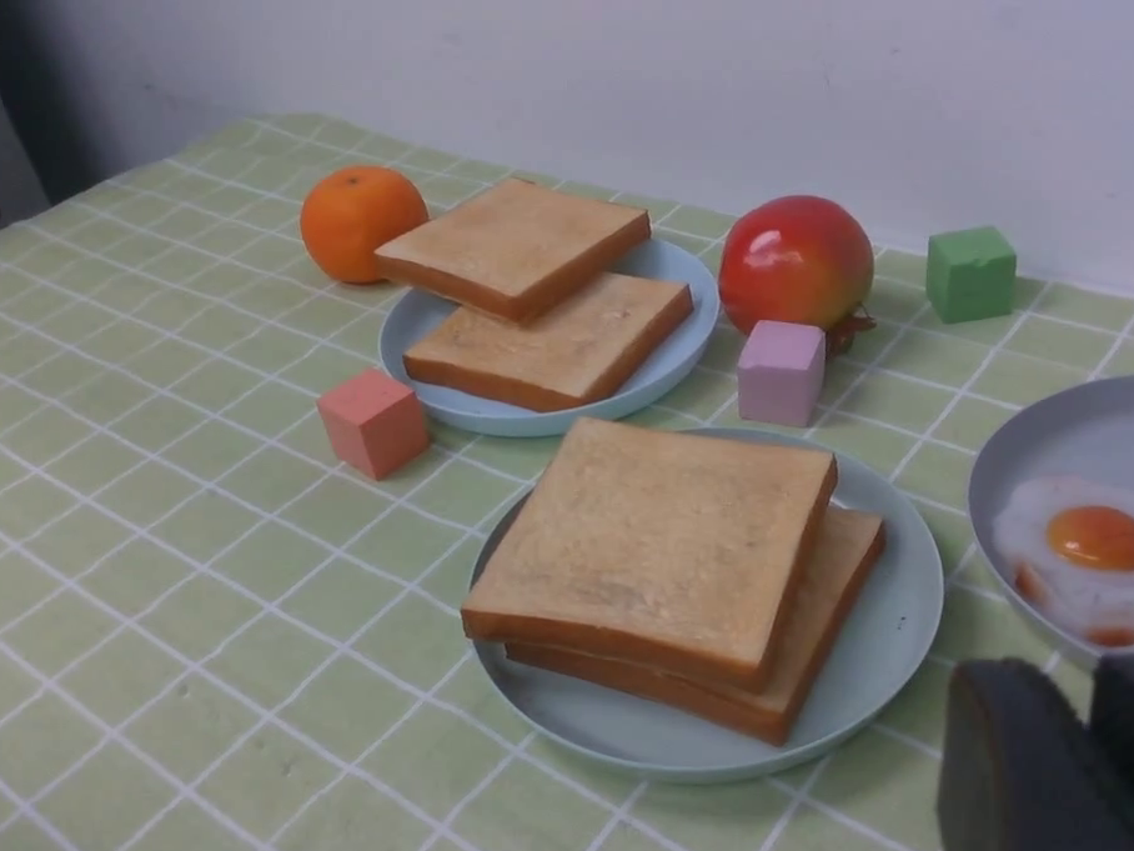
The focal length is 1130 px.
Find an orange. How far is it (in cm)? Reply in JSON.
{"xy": [362, 208], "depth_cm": 67.4}
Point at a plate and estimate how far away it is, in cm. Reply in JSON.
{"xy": [617, 729], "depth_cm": 41.6}
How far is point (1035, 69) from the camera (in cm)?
56.1
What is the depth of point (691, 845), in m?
0.379
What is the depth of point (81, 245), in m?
0.803
